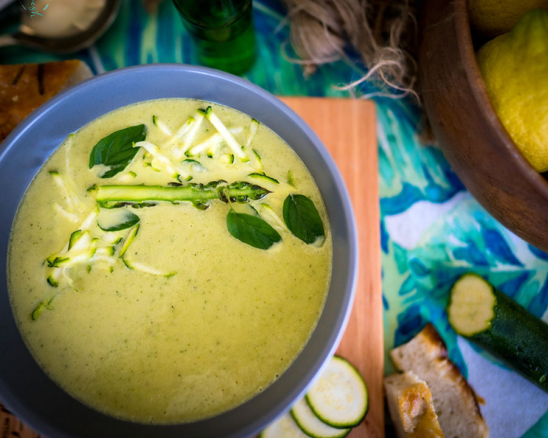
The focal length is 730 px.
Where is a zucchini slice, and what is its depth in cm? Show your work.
Position in the image: (339, 395)
Edge pixels: (333, 356), (343, 427)
Apparent size = sqrt((343 - 333)^2 + (427 - 356)^2) = 72 px
Physical size: about 4.0 cm
Distance = focal length * physical size / apparent size = 730 * 4.0 / 72 = 40.6 cm
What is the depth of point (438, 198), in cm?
44.3
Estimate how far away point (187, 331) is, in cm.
36.3
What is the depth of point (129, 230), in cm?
36.7
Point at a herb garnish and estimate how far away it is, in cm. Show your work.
Position in the image: (117, 149)
Edge pixels: (89, 168), (144, 126)
Apparent size = sqrt((144 - 89)^2 + (168 - 126)^2) = 69 px
Physical size: about 3.5 cm
Distance = focal length * physical size / apparent size = 730 * 3.5 / 69 = 37.0 cm
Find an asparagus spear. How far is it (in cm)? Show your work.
Position in the image: (177, 193)
Edge pixels: (95, 198), (268, 190)
Apparent size = sqrt((268 - 95)^2 + (198 - 190)^2) = 173 px
Physical size: about 8.7 cm
Distance = focal length * physical size / apparent size = 730 * 8.7 / 173 = 36.7 cm
